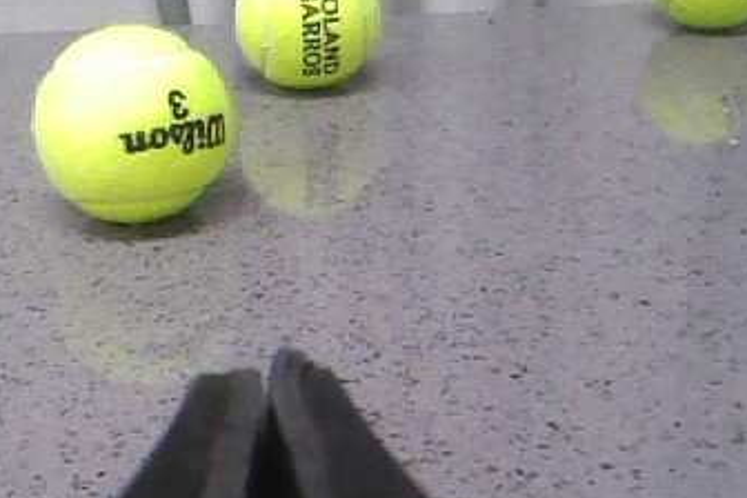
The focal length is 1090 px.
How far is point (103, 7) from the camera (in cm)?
63.9
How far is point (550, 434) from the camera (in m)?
0.260
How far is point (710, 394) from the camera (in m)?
0.272
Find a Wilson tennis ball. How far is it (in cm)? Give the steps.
Position in the image: (132, 125)
Edges: (32, 124), (236, 124)
Size in the image = 236 − 32 = 204 px
Physical size ≈ 6.8 cm
Distance from the camera = focal length × physical size ÷ size in the image = 1090 × 6.8 ÷ 204 = 36.3 cm
